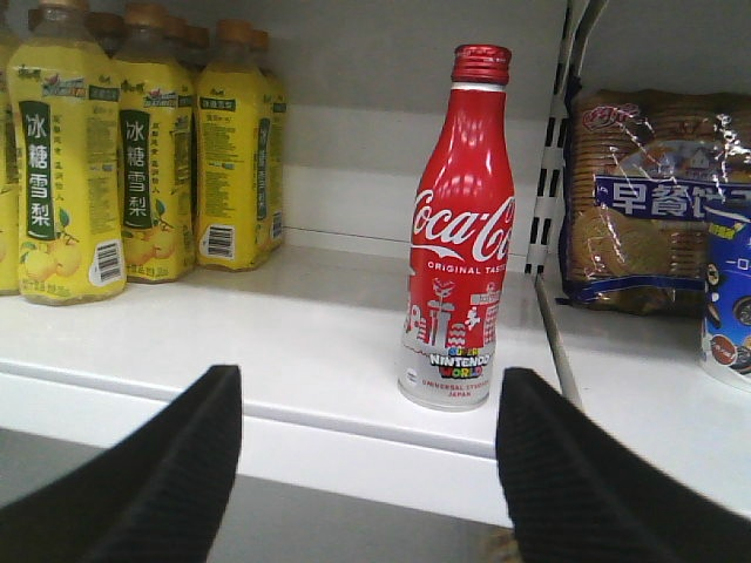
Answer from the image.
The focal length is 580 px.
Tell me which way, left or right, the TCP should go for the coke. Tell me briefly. right
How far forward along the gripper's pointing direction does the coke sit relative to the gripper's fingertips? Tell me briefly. Still 166 millimetres.
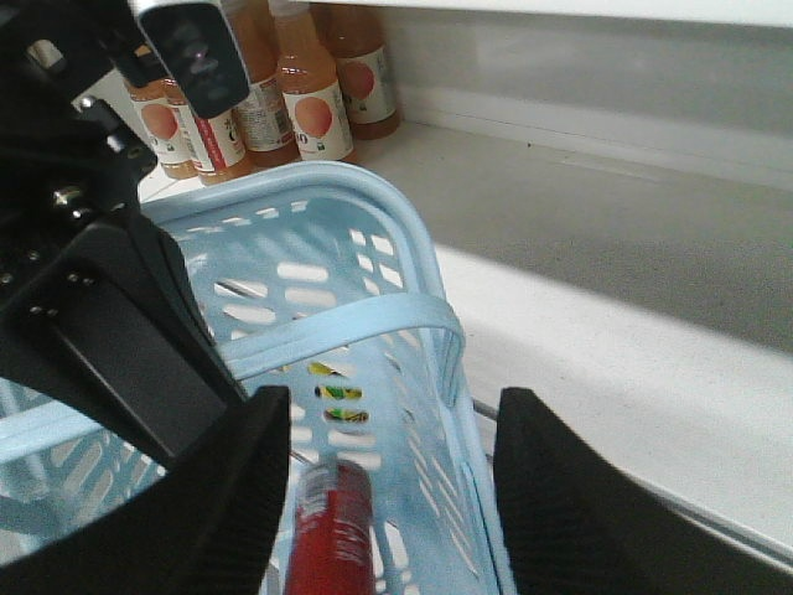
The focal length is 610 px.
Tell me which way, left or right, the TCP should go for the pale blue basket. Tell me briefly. left
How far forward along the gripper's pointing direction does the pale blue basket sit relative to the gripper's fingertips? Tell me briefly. Still 168 millimetres.
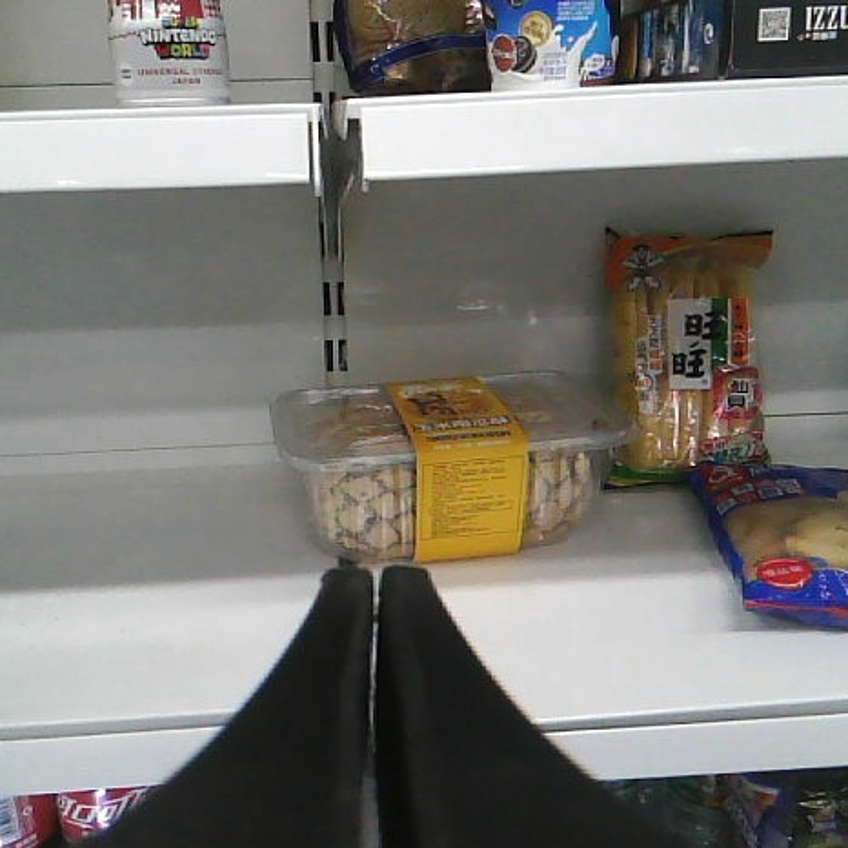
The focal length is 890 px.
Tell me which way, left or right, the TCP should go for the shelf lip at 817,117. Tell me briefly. right
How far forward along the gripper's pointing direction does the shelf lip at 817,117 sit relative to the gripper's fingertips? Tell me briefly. Still 266 millimetres.
